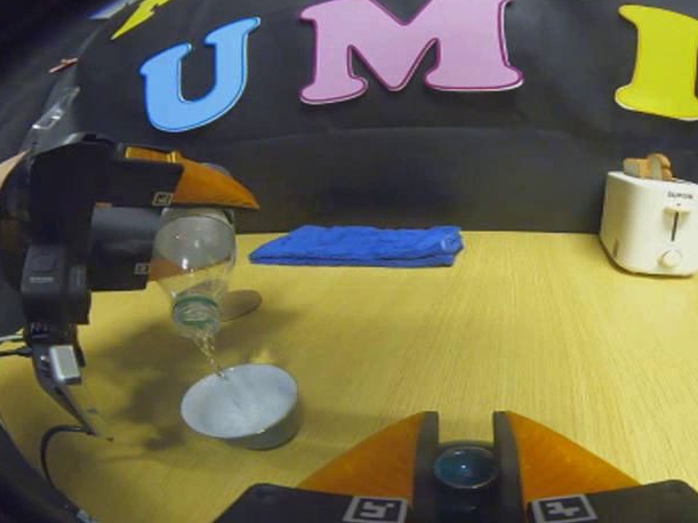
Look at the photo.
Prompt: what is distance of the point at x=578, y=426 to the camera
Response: It's 19.4 centimeters away.

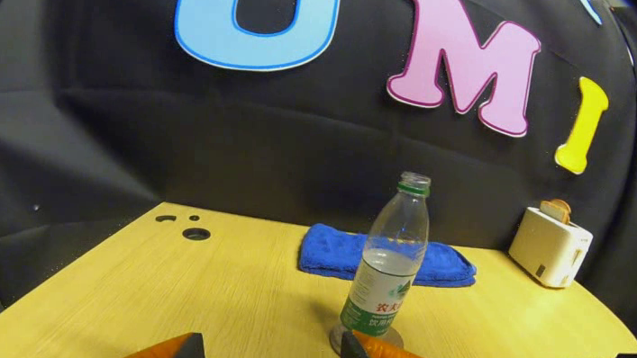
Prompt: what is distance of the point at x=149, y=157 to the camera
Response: It's 49.5 centimeters away.

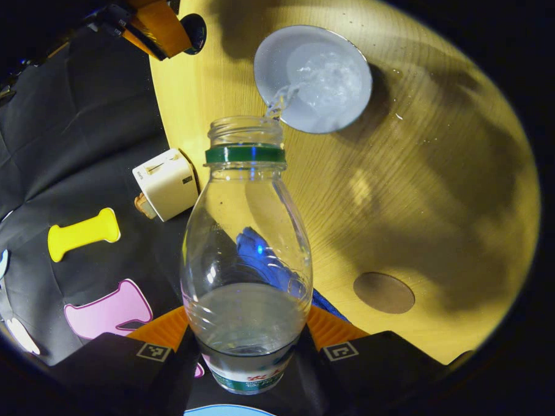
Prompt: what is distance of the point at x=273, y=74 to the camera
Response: It's 9.0 centimeters away.

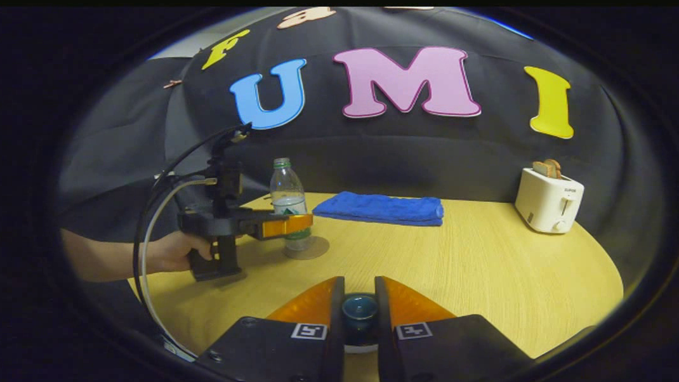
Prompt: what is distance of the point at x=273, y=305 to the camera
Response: It's 26.5 centimeters away.

